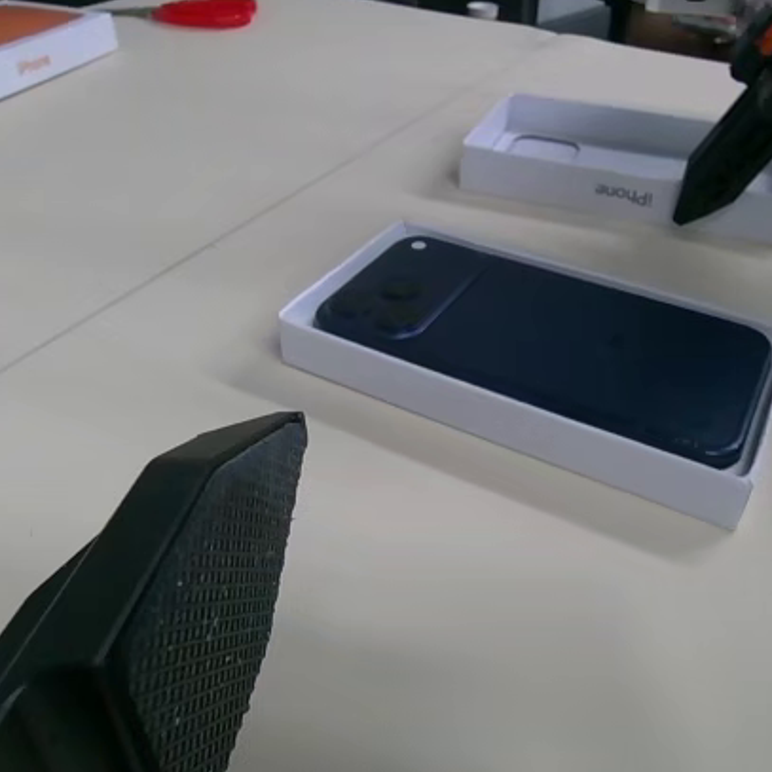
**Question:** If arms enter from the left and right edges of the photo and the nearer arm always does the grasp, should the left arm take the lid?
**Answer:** No

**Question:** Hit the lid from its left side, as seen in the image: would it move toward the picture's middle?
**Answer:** No

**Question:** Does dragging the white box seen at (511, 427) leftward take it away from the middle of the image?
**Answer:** No

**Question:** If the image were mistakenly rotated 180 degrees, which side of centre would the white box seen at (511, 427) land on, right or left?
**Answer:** Left

